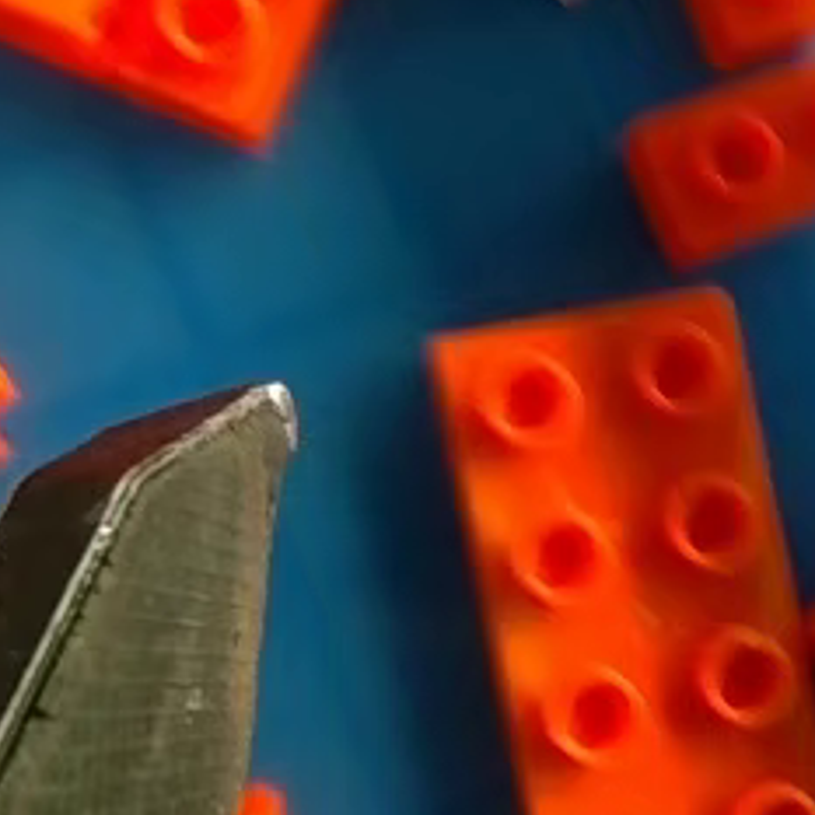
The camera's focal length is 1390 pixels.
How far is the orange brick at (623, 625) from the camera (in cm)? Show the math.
True span ≈ 3.0 cm
Endpoints: (493, 652), (791, 591)
Span in pixels = √((791 − 493)² + (652 − 591)²) = 304 px
Depth = focal length × true span ÷ span in pixels = 1390 × 3.0 ÷ 304 = 13.7 cm
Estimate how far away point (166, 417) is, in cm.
8.7
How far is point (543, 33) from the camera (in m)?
0.149
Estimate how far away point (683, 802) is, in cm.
13.3
